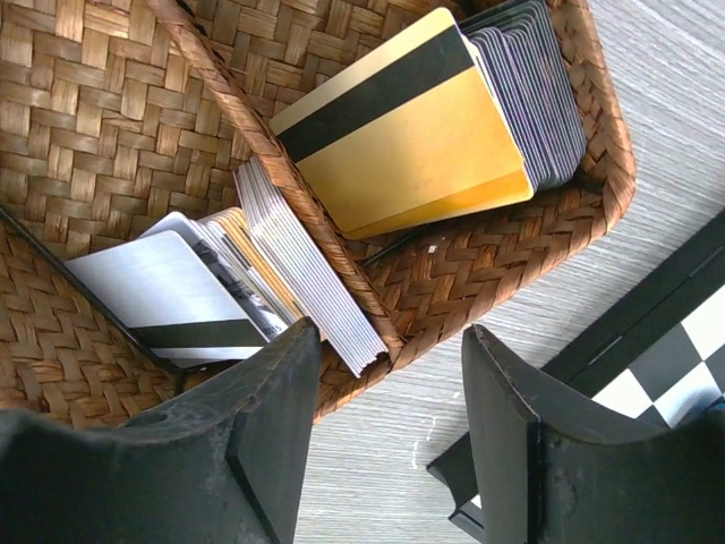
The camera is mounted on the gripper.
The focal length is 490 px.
how far away is the spot at pixel [286, 219] from the camera in this shot
Answer in meters. Round it. Digits only.
0.14
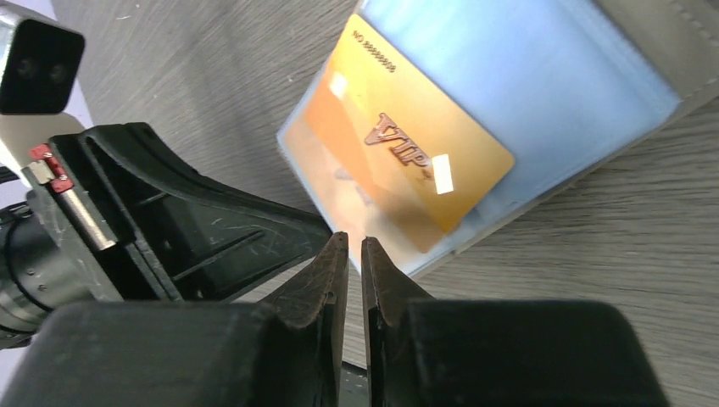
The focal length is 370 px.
how far away is the spot at pixel [505, 199] from the camera in this shot
Answer in meters. Round it. Digits only.
0.12
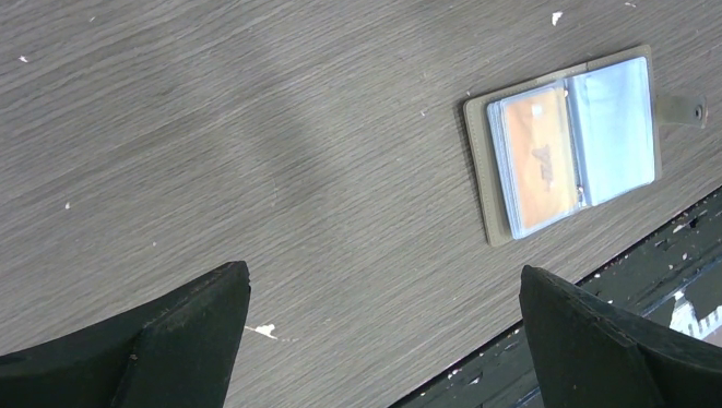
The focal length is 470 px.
how far away is the spot at pixel [14, 212] from the camera in this shot
Answer in meters. Round it. Digits only.
0.25
